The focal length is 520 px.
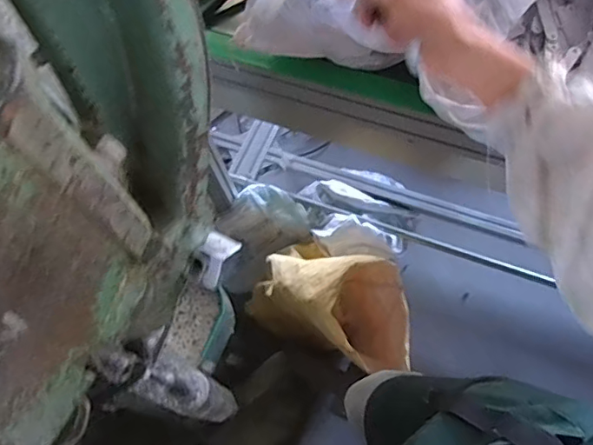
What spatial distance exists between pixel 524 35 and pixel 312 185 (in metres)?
0.829

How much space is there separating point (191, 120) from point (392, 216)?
49.42 inches

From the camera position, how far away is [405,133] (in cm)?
77.7

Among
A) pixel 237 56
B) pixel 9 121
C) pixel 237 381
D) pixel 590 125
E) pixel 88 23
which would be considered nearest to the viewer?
pixel 9 121

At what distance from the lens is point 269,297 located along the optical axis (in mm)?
1267

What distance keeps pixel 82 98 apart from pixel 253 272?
130.7 cm

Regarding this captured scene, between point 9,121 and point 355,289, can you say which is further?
point 355,289

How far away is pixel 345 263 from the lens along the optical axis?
3.657 ft

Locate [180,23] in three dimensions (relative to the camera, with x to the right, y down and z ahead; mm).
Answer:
(-42, -73, 188)

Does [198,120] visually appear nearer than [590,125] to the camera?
Yes

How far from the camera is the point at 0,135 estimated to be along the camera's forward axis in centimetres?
13.5

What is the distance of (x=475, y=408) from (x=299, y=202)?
0.985m

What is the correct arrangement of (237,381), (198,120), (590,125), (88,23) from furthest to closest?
(237,381)
(590,125)
(198,120)
(88,23)

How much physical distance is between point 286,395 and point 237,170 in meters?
0.632

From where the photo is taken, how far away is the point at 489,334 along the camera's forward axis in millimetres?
1405

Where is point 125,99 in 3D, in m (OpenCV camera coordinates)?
(-0.073, -0.053, 0.224)

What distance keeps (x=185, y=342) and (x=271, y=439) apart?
0.762 m

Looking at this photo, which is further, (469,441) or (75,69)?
(469,441)

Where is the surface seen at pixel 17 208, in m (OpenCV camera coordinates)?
(-0.077, -0.004, 0.149)

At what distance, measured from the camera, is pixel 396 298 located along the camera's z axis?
3.917 ft

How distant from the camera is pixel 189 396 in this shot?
46.2 cm

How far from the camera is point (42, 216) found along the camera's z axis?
0.521 feet

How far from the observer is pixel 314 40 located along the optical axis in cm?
70.1
